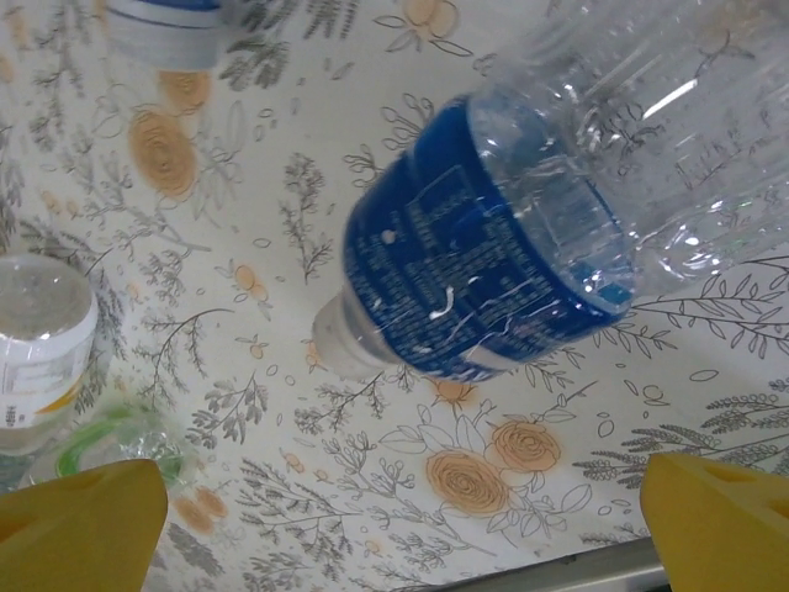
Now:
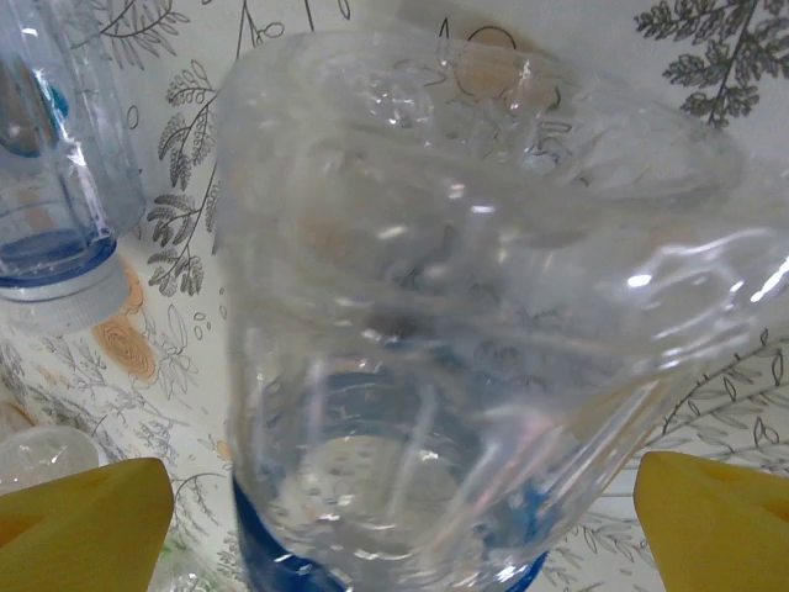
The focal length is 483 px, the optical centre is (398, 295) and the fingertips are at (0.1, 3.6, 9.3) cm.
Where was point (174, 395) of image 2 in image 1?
[205, 213]
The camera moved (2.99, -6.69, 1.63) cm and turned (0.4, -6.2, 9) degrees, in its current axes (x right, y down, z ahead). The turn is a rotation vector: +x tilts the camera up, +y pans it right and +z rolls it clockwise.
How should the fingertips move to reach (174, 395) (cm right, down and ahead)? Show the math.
Match in image 1: (205, 213)
Lens distortion: small
With the camera's turn undone = (205, 213) rotated by (-0.4, 6.2, -9) degrees = (254, 245)
Disparity in y = 245 - 395 = -150 px
Pixels from centre = 245 - 295 = -50 px
Depth = (focal length × move down - pixels from centre × move ahead) / disparity = (483 × (-6.69) - (-50) × 1.63) / (-150) = (-3231.27 - (-81.5)) / (-150) = -3149.77 / (-150) = 21.0 cm
Right of the camera = (x - centre x) × depth / focal length = (174 - 398) × 21.0 / 483 = -9.7 cm
Down from the camera = (y - centre y) × depth / focal length = (395 - 295) × 21.0 / 483 = 4.3 cm
Offset = (right, down, depth) - fingertips = (-9.7, 4.3, 21.0) - (0.1, 3.6, 9.3) = (-9.8, 0.7, 11.7) cm
Would the fingertips close on that exact spot? no
